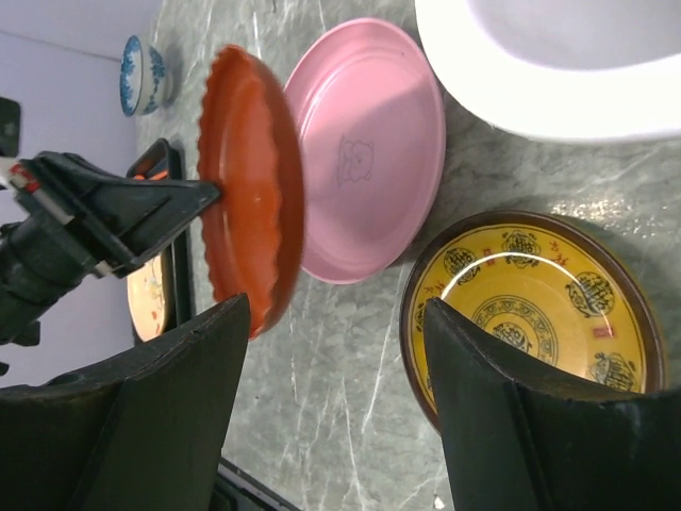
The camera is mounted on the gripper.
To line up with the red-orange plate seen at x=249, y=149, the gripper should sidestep left.
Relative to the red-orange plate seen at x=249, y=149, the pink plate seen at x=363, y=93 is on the right in the image.
